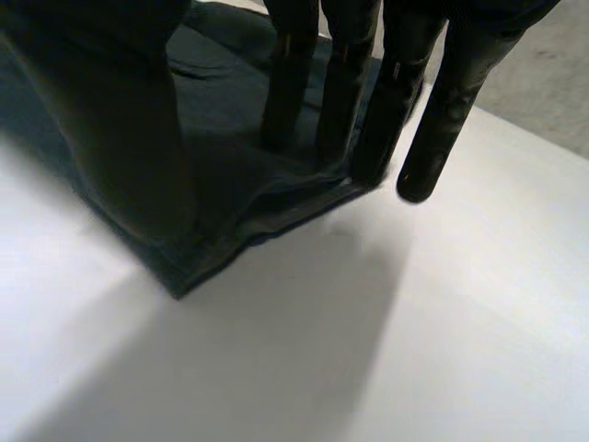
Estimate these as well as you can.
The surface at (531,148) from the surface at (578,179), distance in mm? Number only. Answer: 74
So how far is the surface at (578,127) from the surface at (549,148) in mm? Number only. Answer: 70
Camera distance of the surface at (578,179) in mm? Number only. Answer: 494
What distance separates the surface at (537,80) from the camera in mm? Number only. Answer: 571
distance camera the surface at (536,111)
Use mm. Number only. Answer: 590
